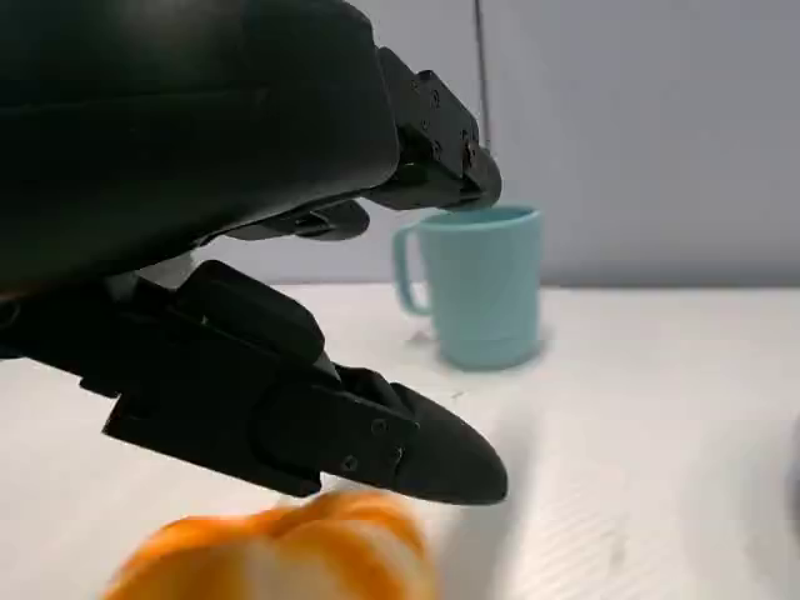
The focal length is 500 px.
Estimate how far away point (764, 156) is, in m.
0.387
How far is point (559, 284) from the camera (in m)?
0.475
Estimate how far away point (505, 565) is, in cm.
17.5
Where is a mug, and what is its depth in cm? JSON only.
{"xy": [481, 255], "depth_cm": 28.9}
